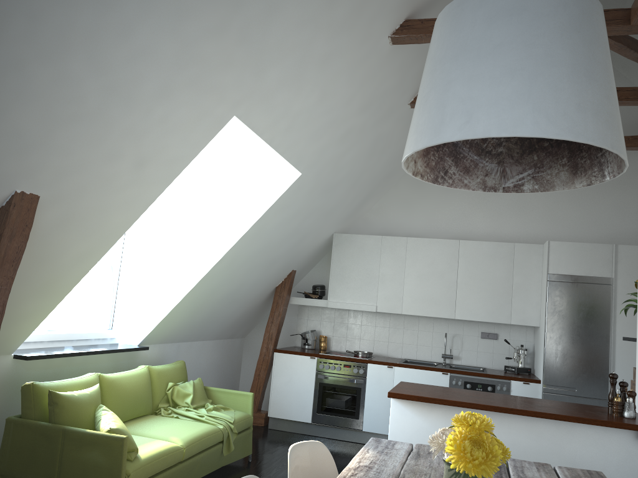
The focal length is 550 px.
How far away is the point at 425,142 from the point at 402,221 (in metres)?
5.41

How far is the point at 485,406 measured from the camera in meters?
3.60

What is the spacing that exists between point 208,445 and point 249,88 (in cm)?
265

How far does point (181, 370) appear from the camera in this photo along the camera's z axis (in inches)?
202

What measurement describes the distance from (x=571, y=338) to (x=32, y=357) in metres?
4.88

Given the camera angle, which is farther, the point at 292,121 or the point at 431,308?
the point at 431,308

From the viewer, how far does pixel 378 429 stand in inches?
237

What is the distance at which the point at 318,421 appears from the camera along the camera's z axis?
6202 mm

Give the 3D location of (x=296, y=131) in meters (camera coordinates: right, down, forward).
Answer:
(-0.17, -0.82, 4.19)

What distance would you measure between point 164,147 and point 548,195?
4994 millimetres

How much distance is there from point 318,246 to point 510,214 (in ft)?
7.73

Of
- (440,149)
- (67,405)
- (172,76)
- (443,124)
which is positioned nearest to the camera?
(443,124)

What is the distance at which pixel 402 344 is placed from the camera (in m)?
6.81

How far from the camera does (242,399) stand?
512 centimetres

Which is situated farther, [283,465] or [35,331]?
[283,465]

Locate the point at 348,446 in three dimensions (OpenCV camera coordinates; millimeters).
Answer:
(317, 2226, 5919)

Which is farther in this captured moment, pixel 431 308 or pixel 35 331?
pixel 431 308

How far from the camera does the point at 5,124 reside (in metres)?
2.33

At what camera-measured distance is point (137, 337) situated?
5.02m

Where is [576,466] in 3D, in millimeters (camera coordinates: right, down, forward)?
(1611, 1424, 3456)

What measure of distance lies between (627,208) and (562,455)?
3.91 meters

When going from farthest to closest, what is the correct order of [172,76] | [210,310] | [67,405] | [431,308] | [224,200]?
[431,308]
[210,310]
[224,200]
[67,405]
[172,76]

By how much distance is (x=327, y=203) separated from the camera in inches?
230
